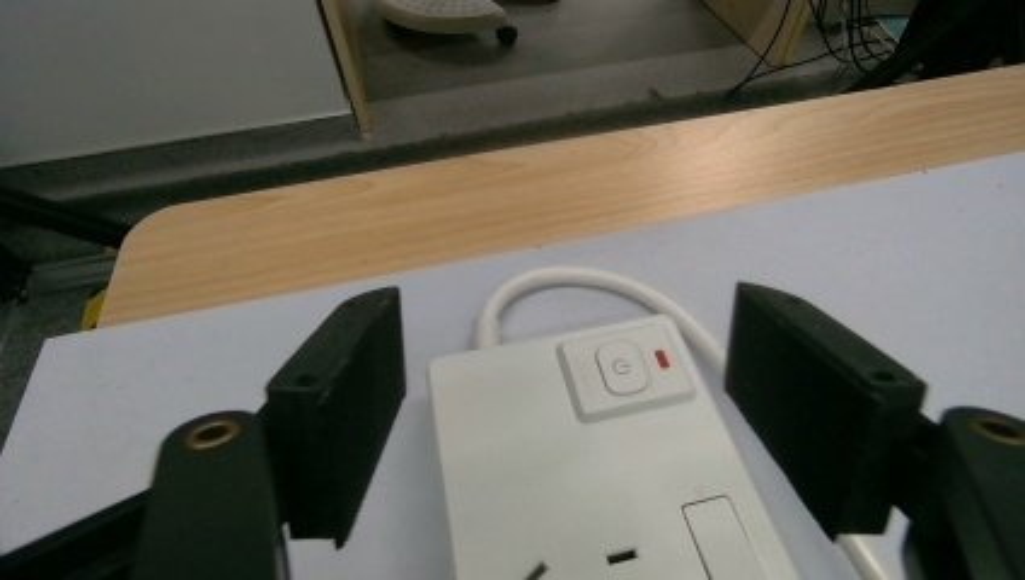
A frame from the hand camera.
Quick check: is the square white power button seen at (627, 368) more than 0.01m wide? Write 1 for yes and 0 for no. 1
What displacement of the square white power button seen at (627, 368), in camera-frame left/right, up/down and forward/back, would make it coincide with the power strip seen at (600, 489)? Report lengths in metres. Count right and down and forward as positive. (-0.012, 0.031, -0.021)
